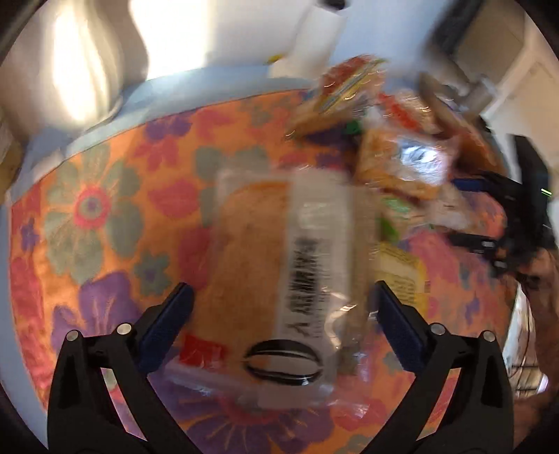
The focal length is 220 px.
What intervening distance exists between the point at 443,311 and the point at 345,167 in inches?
6.76

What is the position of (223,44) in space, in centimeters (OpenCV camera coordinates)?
(-7.2, -22.9, 19.7)

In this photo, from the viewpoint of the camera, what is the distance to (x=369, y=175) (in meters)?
0.153

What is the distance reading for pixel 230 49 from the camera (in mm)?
210

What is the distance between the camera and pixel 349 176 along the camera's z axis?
177mm

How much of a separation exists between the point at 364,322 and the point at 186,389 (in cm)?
10.6

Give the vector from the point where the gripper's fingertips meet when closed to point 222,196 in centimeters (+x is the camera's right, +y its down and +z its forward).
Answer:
(-3.7, -5.3, 0.6)

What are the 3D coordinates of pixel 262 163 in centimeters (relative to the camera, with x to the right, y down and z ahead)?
(-1.3, -4.5, 15.6)

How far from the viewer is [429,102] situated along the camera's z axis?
0.742 feet

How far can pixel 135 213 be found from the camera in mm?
117

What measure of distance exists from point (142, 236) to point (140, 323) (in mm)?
64

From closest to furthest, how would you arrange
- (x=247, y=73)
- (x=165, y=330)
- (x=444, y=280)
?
(x=165, y=330)
(x=444, y=280)
(x=247, y=73)

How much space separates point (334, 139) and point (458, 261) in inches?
7.88

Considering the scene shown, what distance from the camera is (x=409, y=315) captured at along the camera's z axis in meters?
0.073

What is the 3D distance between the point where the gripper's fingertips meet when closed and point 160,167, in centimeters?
11.2

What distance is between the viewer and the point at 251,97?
0.170 meters

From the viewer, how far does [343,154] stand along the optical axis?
0.609 ft

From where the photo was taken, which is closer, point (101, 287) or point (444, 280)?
point (101, 287)

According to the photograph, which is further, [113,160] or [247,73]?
[247,73]

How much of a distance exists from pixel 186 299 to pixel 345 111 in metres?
0.149

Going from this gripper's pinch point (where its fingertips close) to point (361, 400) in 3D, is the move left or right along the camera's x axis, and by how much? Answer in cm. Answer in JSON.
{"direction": "right", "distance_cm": 5.7}

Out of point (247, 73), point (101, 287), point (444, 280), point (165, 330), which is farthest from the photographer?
point (247, 73)

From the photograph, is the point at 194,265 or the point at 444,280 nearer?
the point at 194,265

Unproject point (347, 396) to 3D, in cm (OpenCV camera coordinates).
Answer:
(4.6, 11.6, 10.5)

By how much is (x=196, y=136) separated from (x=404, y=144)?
15.8 centimetres

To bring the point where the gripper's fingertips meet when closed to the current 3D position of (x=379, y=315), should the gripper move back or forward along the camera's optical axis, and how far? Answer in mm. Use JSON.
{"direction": "back", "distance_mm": 37}

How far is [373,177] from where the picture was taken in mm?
153
